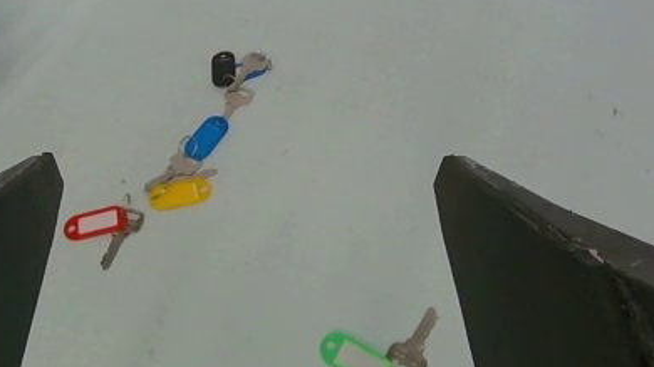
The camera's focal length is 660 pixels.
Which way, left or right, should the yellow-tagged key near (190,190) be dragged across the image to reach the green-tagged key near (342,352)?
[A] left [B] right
B
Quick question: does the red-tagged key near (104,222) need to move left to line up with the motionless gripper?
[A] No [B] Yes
A
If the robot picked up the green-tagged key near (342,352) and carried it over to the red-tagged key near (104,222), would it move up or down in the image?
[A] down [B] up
B
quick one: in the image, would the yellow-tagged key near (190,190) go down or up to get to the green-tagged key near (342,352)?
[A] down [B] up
A
